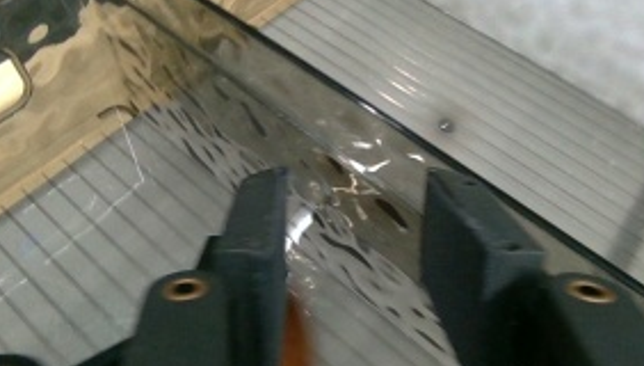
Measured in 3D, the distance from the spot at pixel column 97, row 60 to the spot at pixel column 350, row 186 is 13.0 cm.
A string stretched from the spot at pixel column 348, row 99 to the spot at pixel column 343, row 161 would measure 2.2 cm.
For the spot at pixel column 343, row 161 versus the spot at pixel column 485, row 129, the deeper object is the spot at pixel column 485, row 129.
